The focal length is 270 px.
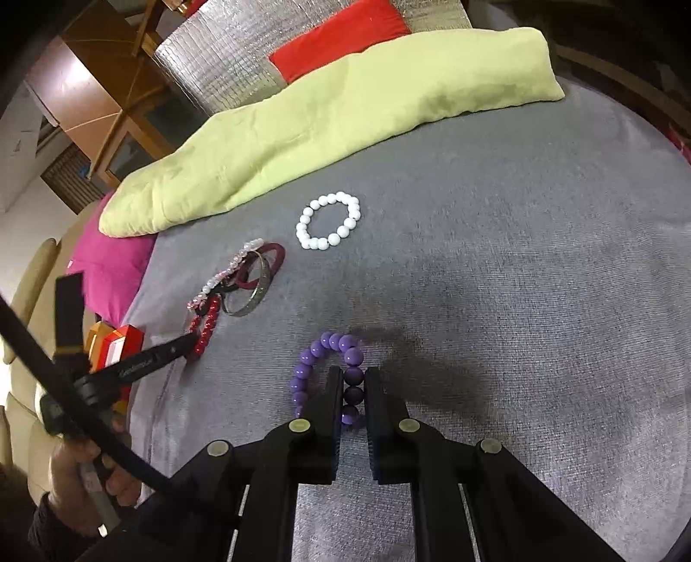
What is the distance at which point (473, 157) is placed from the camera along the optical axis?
0.612ft

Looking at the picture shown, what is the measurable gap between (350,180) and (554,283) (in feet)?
0.68

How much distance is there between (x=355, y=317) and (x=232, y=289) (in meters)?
0.14

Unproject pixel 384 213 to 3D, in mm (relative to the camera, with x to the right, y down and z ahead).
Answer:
(27, -70, 196)

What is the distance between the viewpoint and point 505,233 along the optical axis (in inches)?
5.53

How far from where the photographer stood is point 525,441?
8.6 cm

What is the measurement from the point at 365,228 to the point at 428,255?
6.0cm

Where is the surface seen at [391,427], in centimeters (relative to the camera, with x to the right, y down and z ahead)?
(1.3, 3.8, 7.6)

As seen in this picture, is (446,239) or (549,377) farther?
(446,239)

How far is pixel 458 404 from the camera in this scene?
110 mm

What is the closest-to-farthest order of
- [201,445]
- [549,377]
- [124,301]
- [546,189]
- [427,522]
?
[427,522] < [549,377] < [546,189] < [201,445] < [124,301]

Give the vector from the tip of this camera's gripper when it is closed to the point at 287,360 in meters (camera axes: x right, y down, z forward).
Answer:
(-0.041, 0.000, 0.038)

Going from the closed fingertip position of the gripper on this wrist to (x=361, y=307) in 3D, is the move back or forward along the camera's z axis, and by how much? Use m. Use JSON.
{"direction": "forward", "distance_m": 0.032}

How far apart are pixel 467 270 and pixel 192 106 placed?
1.10 meters

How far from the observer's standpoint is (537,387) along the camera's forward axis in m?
0.10

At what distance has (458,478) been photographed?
60 millimetres

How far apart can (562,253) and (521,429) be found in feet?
0.33

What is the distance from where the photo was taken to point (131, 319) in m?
0.40

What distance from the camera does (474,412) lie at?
105mm

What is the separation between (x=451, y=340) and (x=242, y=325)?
0.16 m

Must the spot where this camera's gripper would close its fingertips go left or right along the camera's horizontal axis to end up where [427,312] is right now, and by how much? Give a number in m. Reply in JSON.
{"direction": "right", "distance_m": 0.041}

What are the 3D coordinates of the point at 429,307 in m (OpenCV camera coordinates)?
(0.044, 0.001, 0.141)

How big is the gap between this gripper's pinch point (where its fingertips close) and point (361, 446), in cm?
3.5

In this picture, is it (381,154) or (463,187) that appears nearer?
(463,187)

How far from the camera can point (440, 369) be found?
12.2 centimetres

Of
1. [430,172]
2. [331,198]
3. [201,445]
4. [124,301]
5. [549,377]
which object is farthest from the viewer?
[124,301]

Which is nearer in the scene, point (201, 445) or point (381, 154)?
point (201, 445)
